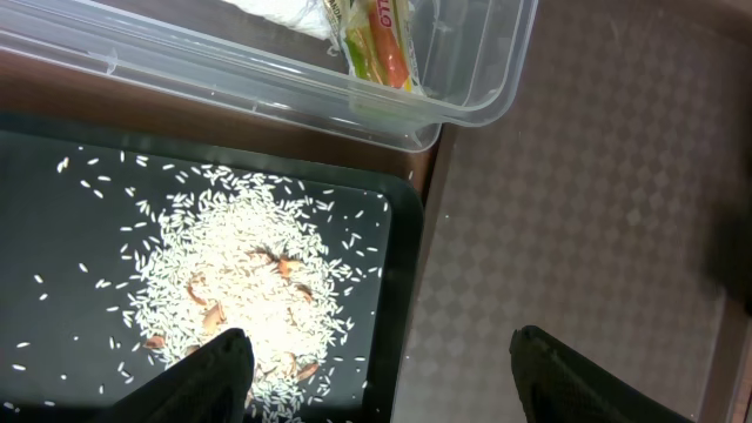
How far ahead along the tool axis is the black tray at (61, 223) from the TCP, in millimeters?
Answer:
124 millimeters
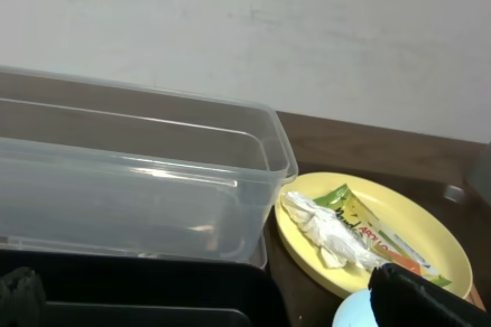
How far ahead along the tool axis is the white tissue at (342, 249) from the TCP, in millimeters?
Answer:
180 millimeters
